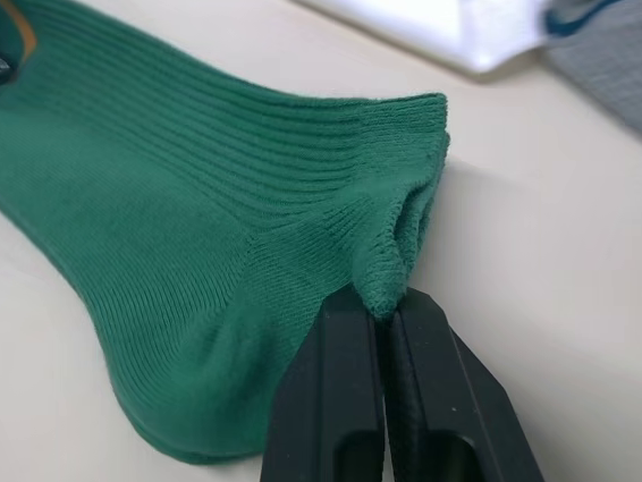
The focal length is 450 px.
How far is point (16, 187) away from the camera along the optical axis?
0.144 metres

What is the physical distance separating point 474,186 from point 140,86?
0.118 metres

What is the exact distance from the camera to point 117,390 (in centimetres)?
10.2

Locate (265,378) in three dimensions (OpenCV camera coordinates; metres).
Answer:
(-0.012, 0.029, 0.095)

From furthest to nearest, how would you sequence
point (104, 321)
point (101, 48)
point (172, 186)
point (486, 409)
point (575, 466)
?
point (101, 48), point (172, 186), point (104, 321), point (575, 466), point (486, 409)

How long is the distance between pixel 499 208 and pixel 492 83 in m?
0.051

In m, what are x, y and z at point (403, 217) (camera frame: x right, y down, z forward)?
(0.019, -0.005, 0.101)

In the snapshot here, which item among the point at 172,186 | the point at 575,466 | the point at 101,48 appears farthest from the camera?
the point at 101,48

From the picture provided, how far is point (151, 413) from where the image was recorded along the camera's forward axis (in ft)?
0.311

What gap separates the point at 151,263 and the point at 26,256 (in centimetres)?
4.3

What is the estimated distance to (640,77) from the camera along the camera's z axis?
0.127m

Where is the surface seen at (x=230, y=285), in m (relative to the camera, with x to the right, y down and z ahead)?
(-0.022, 0.011, 0.111)

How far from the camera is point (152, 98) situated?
0.154m

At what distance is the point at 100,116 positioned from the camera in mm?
159

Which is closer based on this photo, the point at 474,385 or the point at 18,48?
the point at 474,385

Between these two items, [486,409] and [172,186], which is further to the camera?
[172,186]

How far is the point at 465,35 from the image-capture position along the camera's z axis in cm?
14.3

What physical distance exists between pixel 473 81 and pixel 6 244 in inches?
6.10

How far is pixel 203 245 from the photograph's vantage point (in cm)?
12.1

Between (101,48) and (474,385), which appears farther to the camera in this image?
(101,48)

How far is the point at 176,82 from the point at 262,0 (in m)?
0.063

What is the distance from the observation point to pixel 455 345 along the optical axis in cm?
6.8

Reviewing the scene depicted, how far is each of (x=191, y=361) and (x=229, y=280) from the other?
0.072 feet
